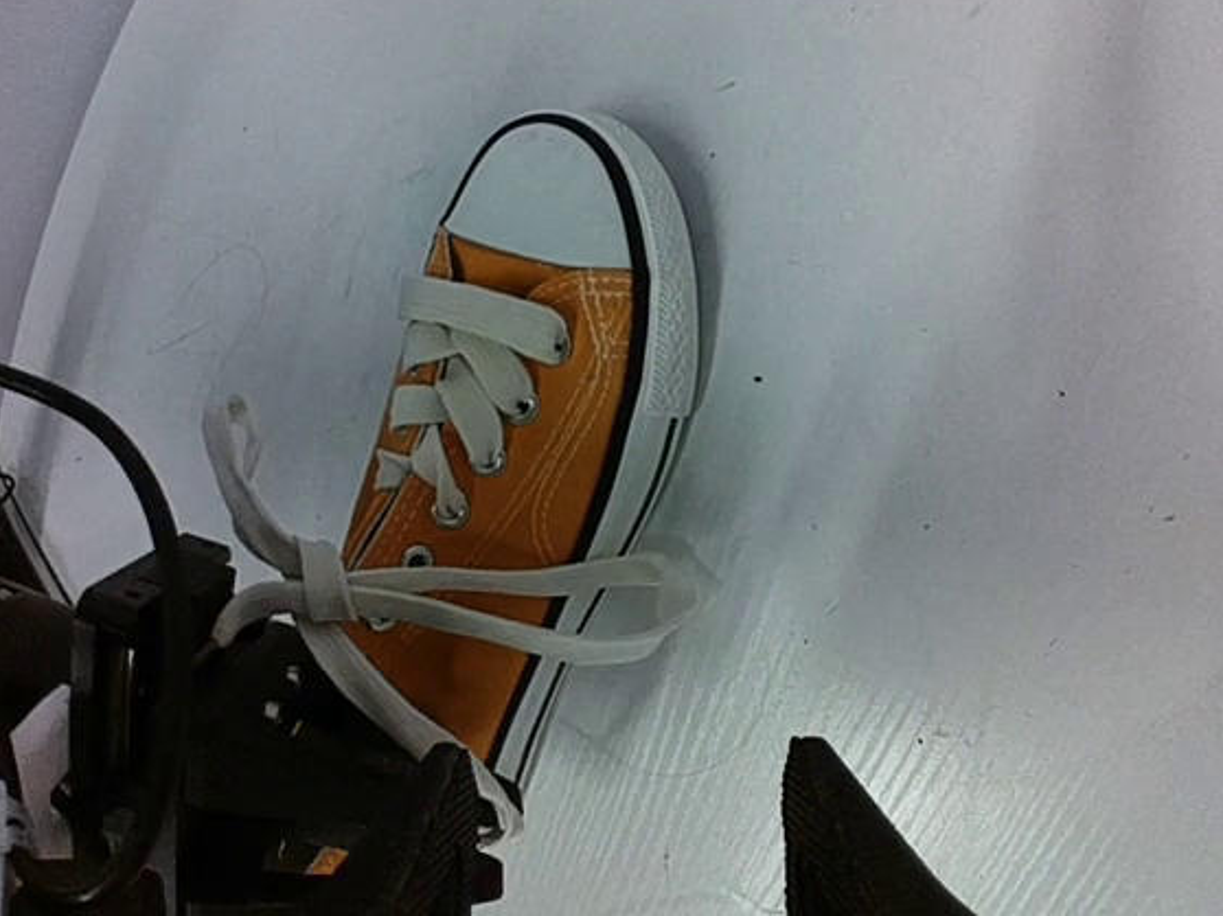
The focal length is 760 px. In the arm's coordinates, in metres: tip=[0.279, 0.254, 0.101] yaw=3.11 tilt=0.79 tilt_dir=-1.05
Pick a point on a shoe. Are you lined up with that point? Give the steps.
Shoe: pixel (542, 399)
Going straight down, the gripper lands at: (827, 651)
Offset right in the image ≈ -0.062 m
Offset up in the image ≈ 0.066 m
Image right, in the arm's axes = (cos(yaw), sin(yaw)) = (cos(3.11), sin(3.11)) = (-1.000, 0.032)
Image up, in the arm's axes = (-sin(yaw), cos(yaw)) = (-0.032, -1.000)
Move = offset right × image right + offset up × image up = -0.062 × (-1.000, 0.032) + 0.066 × (-0.032, -1.000) = (0.060, -0.068) m
Goal = tip + move = (0.279, 0.254) + (0.060, -0.068) = (0.339, 0.186) m
Length of the move = √(0.060² + (-0.068)²) = 0.091 m
Lined up (within 0.02 m)? 0.091 ≥ 0.02, so no
